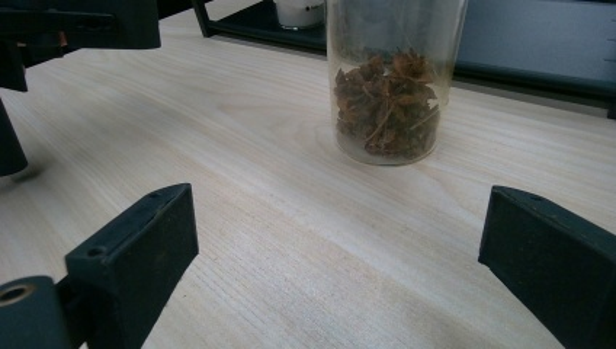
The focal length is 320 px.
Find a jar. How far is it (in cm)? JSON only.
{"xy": [392, 37], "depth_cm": 13.9}
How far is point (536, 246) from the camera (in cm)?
7.6
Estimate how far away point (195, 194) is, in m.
0.18
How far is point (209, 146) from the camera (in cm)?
21.2
